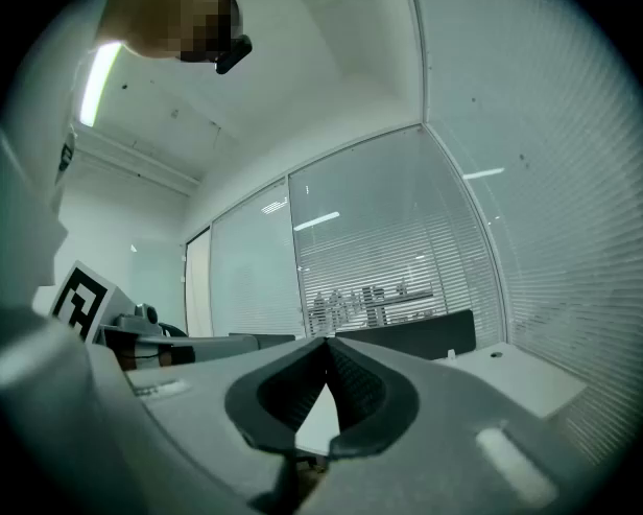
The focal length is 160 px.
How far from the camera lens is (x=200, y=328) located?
1.580 metres

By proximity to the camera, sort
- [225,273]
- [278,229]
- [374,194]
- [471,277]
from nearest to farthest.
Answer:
[471,277]
[374,194]
[278,229]
[225,273]

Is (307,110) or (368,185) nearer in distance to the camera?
(368,185)

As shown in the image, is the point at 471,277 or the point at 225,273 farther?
the point at 225,273

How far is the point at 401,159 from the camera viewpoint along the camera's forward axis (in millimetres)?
894

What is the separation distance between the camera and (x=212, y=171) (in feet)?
6.533

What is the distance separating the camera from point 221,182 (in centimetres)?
176.9

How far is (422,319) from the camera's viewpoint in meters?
0.726

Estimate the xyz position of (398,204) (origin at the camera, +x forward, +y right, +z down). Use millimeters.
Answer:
(872, 466, -325)

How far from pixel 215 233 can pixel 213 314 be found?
91.3cm

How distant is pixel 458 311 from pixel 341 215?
2.910 feet

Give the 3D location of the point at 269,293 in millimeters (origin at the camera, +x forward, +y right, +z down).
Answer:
(1172, -399, 274)

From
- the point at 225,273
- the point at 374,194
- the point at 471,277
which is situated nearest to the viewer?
the point at 471,277

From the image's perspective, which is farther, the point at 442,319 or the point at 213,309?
the point at 213,309

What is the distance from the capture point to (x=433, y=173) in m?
0.793

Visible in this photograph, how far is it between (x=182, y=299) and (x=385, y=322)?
8.567ft

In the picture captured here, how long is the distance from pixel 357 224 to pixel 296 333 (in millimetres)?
839

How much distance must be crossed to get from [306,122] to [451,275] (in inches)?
72.48

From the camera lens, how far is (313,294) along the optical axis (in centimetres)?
102.2

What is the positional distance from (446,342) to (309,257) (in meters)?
0.958

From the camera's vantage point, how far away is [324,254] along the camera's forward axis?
103.2 centimetres

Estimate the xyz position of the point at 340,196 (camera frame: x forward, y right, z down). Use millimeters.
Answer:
(1043, 132, -420)

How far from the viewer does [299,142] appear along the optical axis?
1.309 meters
